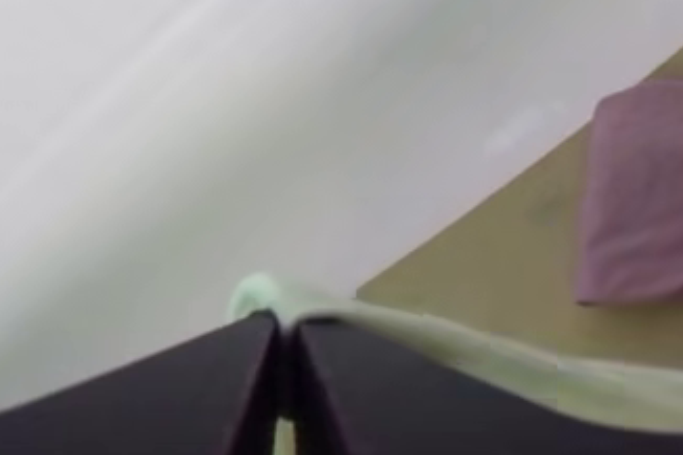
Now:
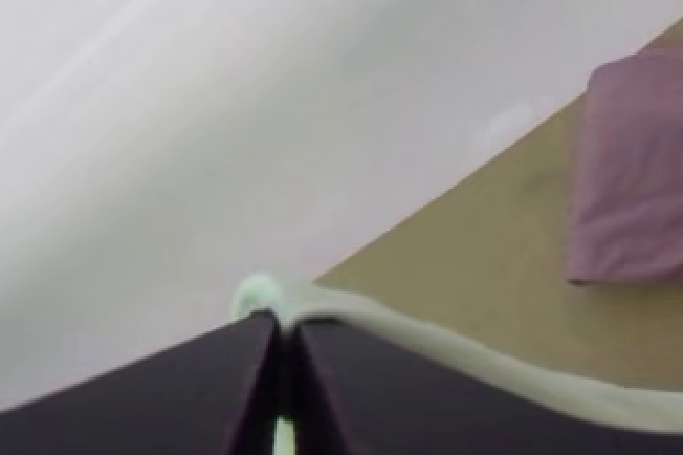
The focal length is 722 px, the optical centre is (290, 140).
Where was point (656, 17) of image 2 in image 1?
[659, 44]
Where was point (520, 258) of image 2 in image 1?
[532, 280]
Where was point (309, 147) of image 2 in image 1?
[329, 177]
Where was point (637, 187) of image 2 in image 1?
[641, 213]
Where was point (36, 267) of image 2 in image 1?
[69, 294]
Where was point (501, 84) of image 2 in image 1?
[512, 113]
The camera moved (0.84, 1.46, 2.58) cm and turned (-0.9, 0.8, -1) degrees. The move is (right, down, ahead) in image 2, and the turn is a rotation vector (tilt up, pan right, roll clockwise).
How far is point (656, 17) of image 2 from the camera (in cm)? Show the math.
In image 1: (659, 44)
Lens distortion: too large to triangulate
Estimated depth ~ 51.6 cm
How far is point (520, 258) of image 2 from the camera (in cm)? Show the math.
In image 1: (532, 280)
Lens distortion: too large to triangulate
Estimated depth ~ 42.9 cm
